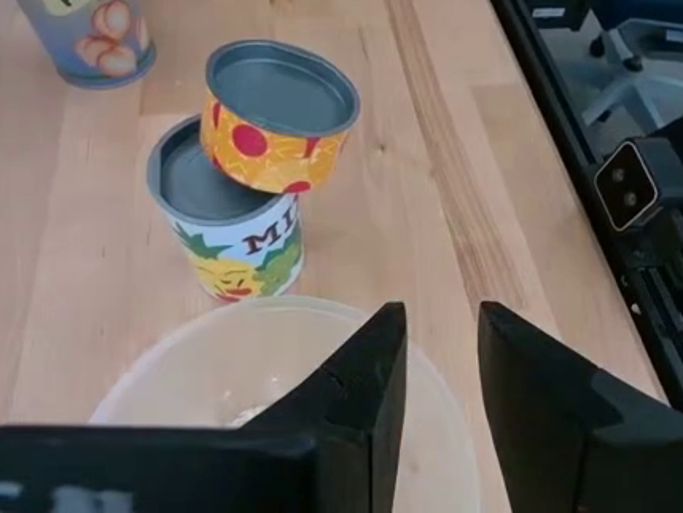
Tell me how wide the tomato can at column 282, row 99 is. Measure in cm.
5.4 cm
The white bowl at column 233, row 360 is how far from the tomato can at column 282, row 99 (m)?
0.121 m
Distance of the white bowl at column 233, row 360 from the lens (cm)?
24.0 cm
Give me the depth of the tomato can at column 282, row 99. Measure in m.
0.218 m
